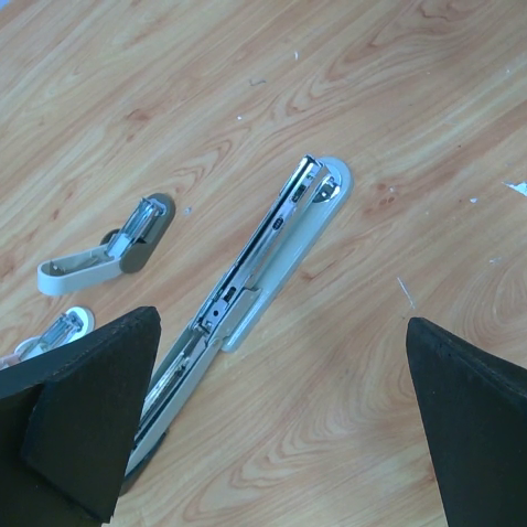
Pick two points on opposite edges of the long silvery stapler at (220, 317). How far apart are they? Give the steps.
Real span ≈ 3.6 cm
Edge pixels: (203, 305), (246, 335)
Span in pixels = √((246 − 203)² + (335 − 305)²) = 52 px
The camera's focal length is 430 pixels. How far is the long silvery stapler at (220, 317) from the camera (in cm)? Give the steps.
Depth = focal length × real span / span in pixels = 430 × 3.6 / 52 = 29.8 cm
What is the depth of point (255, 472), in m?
0.282
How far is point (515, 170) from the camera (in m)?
0.264
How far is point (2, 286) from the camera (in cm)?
38.7
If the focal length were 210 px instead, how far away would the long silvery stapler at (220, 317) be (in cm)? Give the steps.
Depth = focal length × real span / span in pixels = 210 × 3.6 / 52 = 14.5 cm
